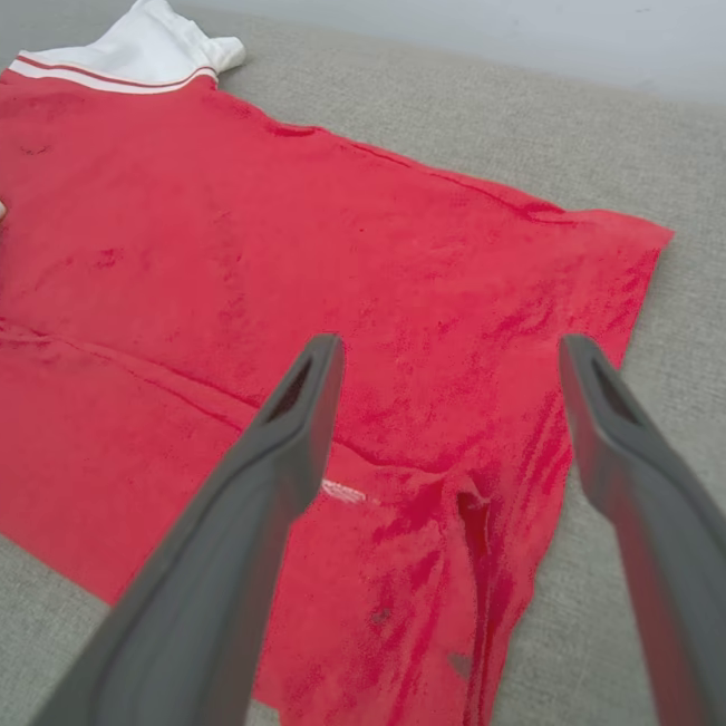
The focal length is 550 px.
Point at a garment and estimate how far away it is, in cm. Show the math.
Position in the image: (234, 258)
Edges: (62, 574), (271, 118)
Apparent size = sqrt((271 - 62)^2 + (574 - 118)^2) = 502 px
Real size: about 24.9 cm
Depth = focal length * real size / apparent size = 550 * 24.9 / 502 = 27.3 cm
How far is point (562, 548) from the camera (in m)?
0.193
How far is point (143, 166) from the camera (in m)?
0.308
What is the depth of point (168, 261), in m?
0.267
